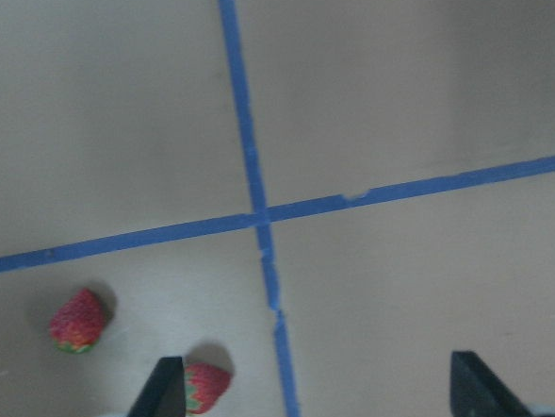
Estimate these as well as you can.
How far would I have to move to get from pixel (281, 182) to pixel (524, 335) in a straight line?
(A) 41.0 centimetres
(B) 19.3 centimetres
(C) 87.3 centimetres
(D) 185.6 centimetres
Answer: (B) 19.3 centimetres
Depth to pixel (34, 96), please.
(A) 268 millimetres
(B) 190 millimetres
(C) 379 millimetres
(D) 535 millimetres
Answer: (A) 268 millimetres
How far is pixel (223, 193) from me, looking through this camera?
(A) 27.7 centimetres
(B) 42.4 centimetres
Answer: (A) 27.7 centimetres
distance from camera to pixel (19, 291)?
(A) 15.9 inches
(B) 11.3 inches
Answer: (B) 11.3 inches
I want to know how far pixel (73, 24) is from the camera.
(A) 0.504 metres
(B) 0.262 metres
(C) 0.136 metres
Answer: (B) 0.262 metres
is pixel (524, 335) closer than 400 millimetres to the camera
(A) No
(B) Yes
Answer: (B) Yes
